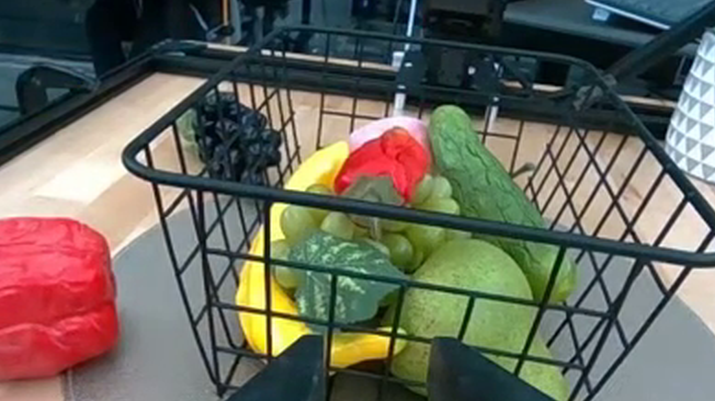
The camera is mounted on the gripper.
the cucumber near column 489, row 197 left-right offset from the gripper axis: Right: 8 cm.
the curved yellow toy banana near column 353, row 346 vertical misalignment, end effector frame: Down: 7 cm.
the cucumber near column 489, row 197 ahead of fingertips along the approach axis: 22 cm.
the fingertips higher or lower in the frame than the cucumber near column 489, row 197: Lower.
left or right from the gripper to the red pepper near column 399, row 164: Right.
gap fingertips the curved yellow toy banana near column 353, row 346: 16 cm.
